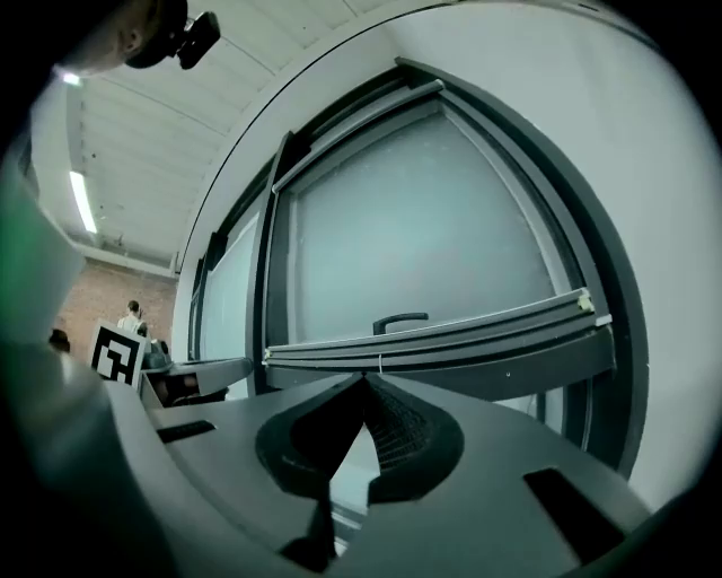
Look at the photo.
Please report the distance between the lens and point (493, 357). In inches, please. Tell me briefly.
Maybe 8.3 inches.
camera distance: point (251, 192) less than point (495, 390)?
no
what depth is point (399, 314) at
In inches, please. Tell me briefly.
Point (399, 314) sits about 13.7 inches away.
Is point (441, 200) or point (244, 221) the nearer one? Tell me briefly.
Point (441, 200) is closer.
How far into the scene is point (441, 194), counting from the camera? In inches, please. Tell me briefly.
About 14.7 inches from the camera.
